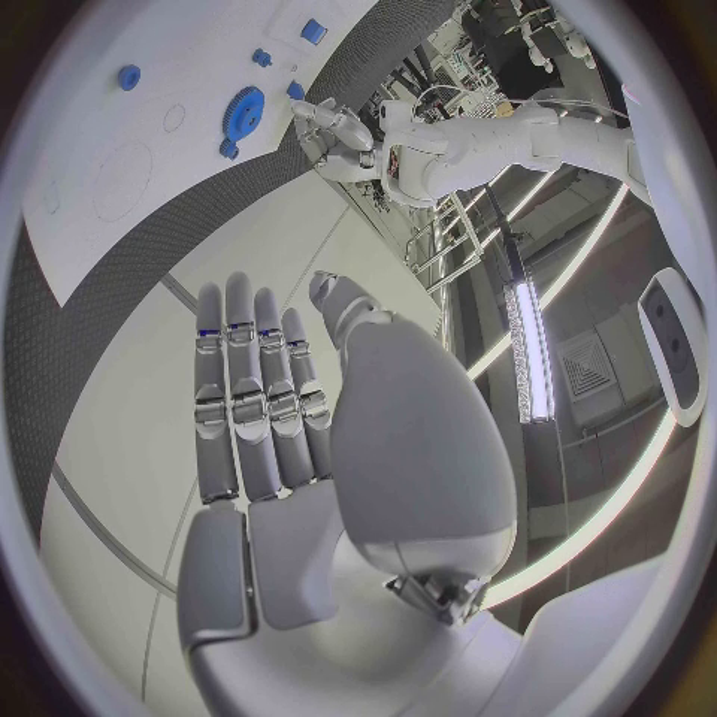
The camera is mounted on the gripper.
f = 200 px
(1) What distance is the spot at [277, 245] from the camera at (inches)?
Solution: 44.6in
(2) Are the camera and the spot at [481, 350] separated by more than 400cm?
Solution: No
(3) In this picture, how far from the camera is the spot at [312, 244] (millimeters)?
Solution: 1272mm
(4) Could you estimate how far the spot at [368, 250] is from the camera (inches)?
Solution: 53.2in
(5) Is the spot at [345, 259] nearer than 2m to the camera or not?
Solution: Yes
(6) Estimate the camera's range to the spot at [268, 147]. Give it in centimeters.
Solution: 27.8cm
